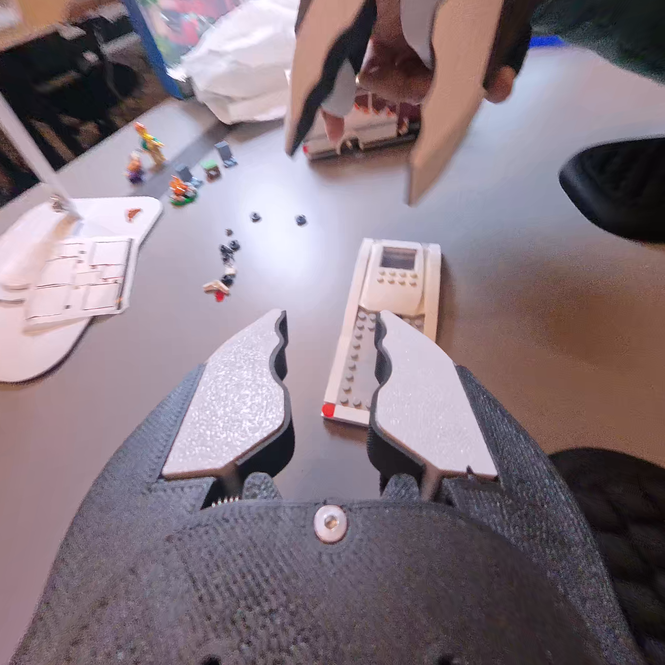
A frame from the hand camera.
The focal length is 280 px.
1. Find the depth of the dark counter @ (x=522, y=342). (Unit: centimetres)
19.0 cm.
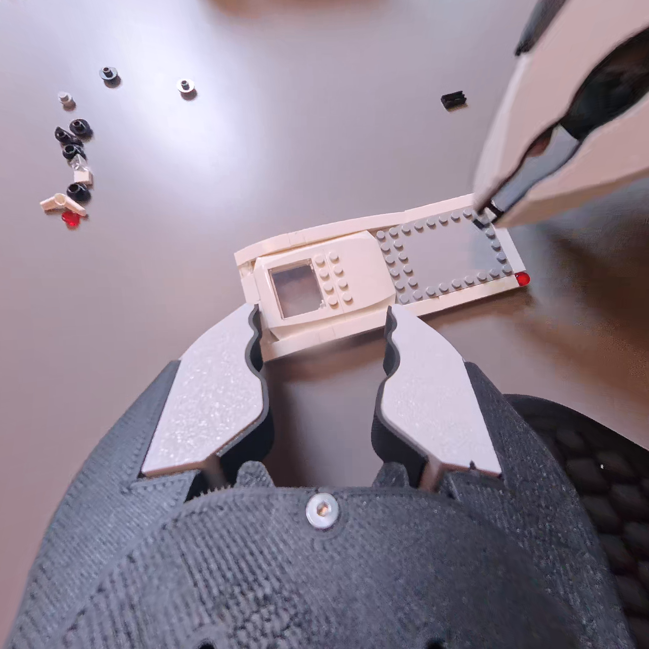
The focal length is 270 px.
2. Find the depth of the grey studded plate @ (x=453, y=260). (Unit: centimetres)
16.3 cm.
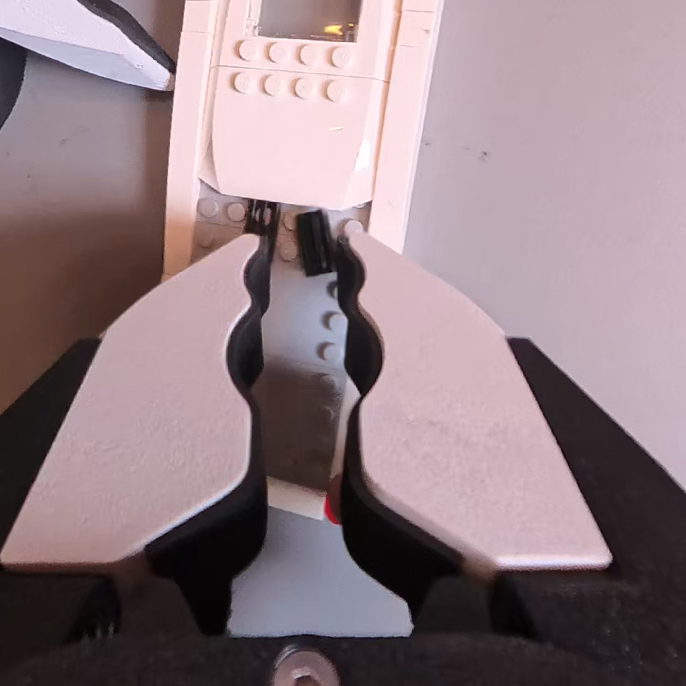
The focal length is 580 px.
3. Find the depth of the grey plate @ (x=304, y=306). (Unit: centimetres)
15.8 cm.
